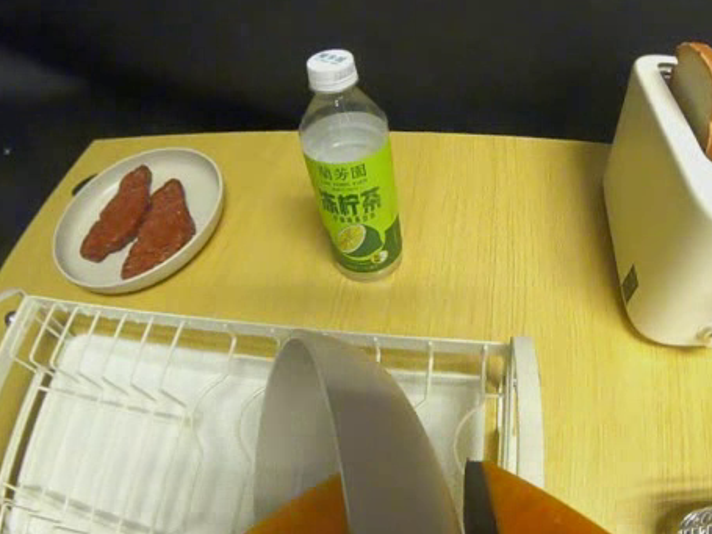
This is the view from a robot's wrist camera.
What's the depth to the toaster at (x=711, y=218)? 9.4in
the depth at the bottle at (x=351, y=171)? 12.9in
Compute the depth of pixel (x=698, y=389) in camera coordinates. 12.5in
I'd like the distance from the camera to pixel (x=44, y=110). 24.3in
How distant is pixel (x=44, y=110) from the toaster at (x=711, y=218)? 31.4in
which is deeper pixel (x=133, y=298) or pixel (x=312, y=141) Pixel (x=133, y=298)
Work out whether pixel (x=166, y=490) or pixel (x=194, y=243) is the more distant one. Pixel (x=194, y=243)
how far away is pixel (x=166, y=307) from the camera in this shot 17.1in
